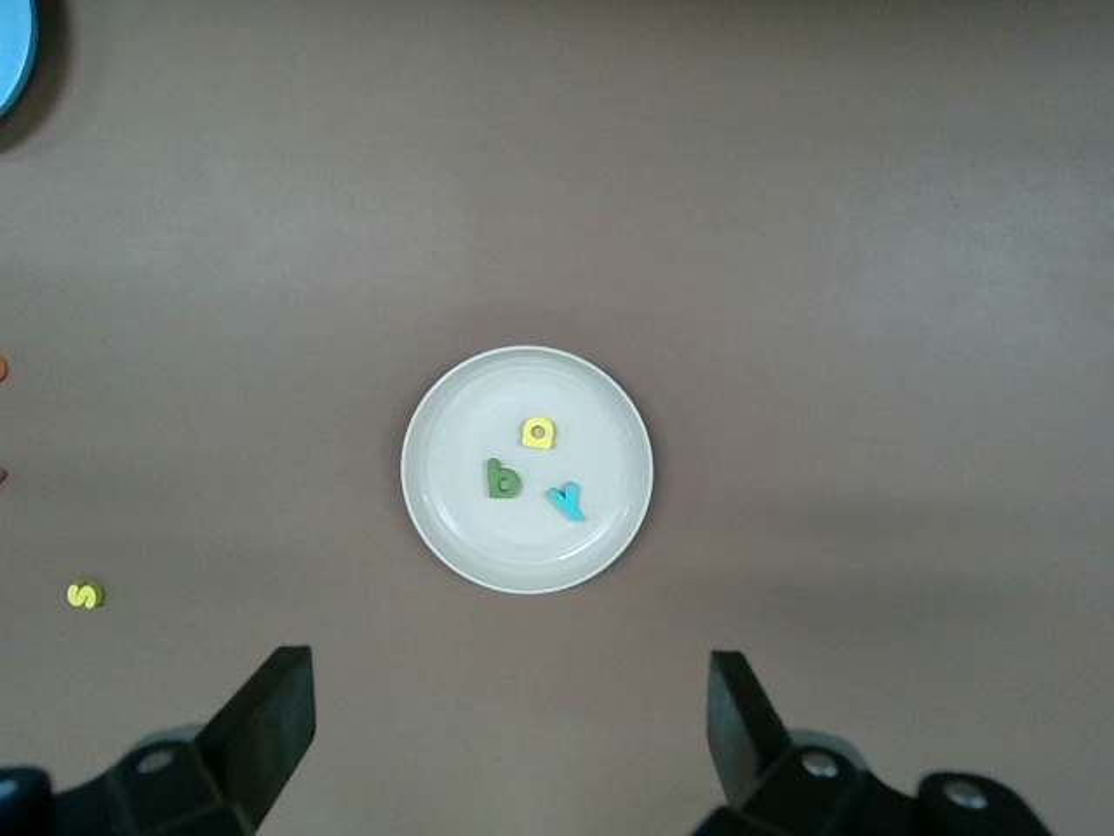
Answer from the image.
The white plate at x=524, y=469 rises two centimetres from the work surface.
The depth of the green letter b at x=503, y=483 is fifty-five centimetres.
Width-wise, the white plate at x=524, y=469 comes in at twenty centimetres.
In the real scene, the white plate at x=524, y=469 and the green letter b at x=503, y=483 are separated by two centimetres, point to point.
